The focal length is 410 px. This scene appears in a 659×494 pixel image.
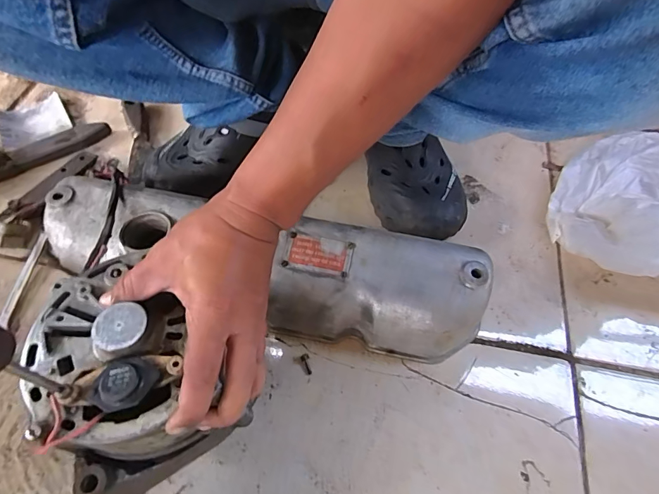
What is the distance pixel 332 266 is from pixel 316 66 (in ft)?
0.677

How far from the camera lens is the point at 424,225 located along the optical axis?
0.475 m

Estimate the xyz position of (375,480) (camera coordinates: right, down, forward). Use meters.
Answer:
(0.043, 0.212, 0.368)

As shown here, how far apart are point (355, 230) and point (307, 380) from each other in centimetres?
16.2

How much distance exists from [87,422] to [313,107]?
23.6cm

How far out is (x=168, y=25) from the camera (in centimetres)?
34.9

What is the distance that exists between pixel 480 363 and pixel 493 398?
0.119ft

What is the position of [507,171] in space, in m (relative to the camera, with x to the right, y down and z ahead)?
(0.261, -0.110, 0.576)

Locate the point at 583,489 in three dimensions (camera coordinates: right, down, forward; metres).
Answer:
(0.236, 0.224, 0.360)

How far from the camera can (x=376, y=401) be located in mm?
407

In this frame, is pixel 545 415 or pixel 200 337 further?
pixel 545 415

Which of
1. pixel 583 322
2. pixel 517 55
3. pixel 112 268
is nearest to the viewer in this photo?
pixel 517 55

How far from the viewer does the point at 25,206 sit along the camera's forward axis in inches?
20.77

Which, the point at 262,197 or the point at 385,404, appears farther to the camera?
the point at 385,404

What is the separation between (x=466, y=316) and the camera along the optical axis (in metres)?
0.384

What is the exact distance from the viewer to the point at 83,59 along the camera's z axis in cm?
34.5

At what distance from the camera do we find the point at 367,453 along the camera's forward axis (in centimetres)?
38.2

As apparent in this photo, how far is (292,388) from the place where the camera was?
16.40 inches

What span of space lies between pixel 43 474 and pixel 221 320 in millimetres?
274

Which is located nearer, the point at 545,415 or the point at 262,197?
the point at 262,197

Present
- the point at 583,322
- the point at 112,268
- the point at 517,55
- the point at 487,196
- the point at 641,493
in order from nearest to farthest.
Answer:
the point at 517,55
the point at 112,268
the point at 641,493
the point at 583,322
the point at 487,196

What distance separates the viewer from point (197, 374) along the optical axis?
0.826ft

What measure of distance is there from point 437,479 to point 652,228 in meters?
0.344
